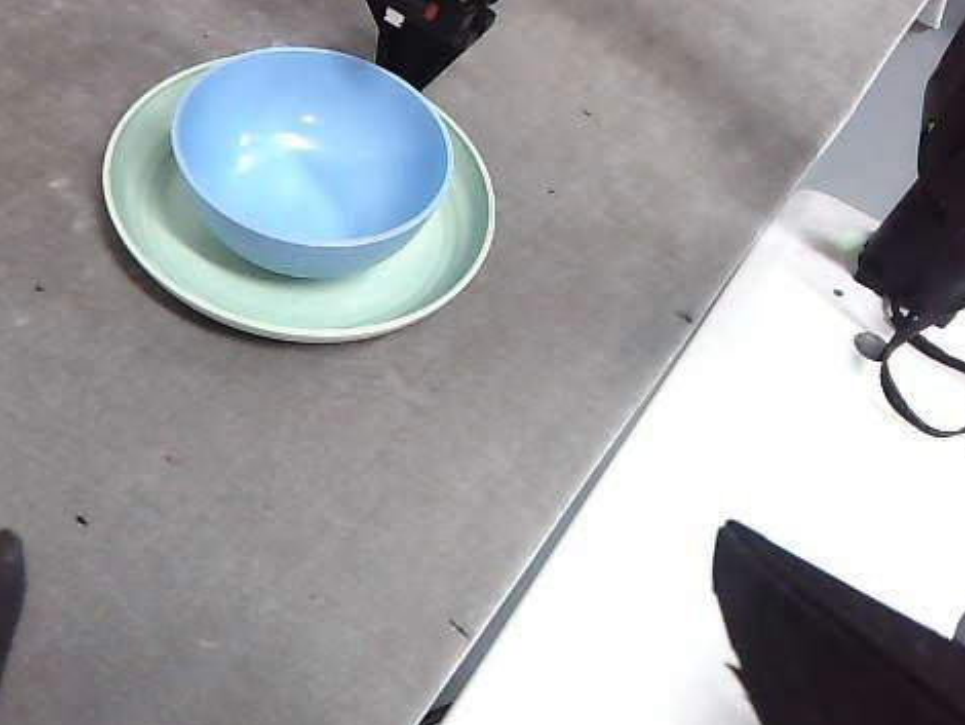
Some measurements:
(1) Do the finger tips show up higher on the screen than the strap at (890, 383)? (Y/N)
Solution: N
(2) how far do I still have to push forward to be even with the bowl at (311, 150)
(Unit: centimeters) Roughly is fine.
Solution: 40 cm
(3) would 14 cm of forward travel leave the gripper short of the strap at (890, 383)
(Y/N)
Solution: Y
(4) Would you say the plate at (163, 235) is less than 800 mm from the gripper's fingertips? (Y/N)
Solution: Y
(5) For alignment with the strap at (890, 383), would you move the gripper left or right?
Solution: right
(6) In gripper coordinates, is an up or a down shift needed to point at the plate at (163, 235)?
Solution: down
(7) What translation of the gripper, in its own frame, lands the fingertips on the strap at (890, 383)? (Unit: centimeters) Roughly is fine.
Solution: 27 cm right, 13 cm down and 34 cm forward
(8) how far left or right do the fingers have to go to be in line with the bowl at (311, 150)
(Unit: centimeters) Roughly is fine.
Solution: 3 cm left
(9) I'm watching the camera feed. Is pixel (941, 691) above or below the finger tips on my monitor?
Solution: below
